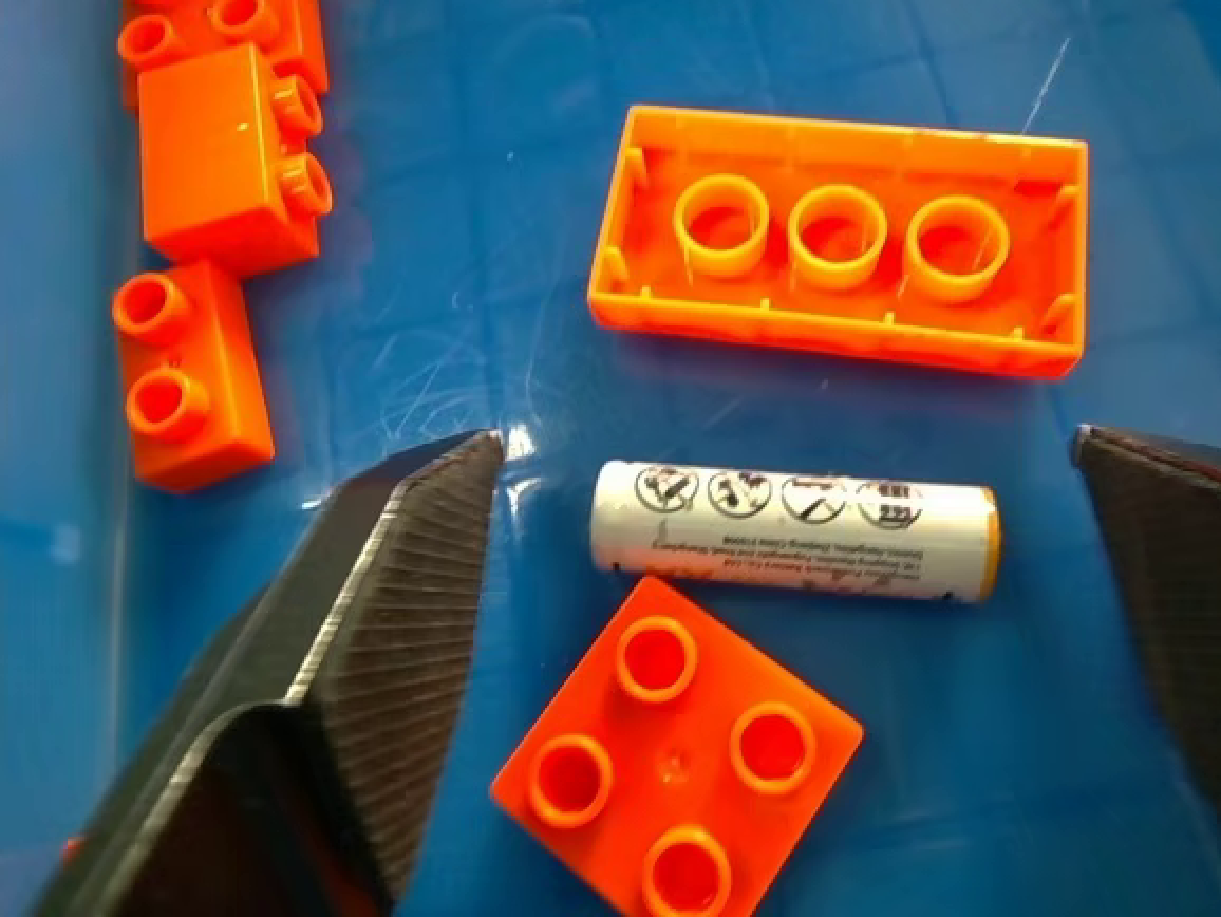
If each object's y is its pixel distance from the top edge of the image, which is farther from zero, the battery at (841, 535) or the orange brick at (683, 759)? the orange brick
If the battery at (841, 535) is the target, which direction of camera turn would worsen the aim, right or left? left
